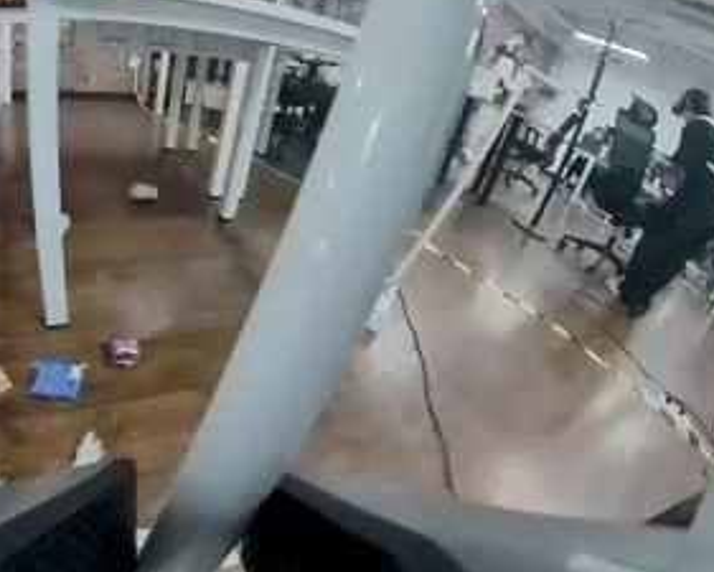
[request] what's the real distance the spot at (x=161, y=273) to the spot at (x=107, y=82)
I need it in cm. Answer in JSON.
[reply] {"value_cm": 280.7}
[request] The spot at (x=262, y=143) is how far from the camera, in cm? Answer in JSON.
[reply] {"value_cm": 242.6}
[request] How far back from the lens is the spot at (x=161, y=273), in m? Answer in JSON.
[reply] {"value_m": 1.052}
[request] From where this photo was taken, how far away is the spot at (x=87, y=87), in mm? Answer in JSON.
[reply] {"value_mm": 2503}
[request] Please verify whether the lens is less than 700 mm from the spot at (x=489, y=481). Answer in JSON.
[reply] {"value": false}
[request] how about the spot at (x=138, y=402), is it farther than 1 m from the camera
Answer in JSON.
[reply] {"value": false}
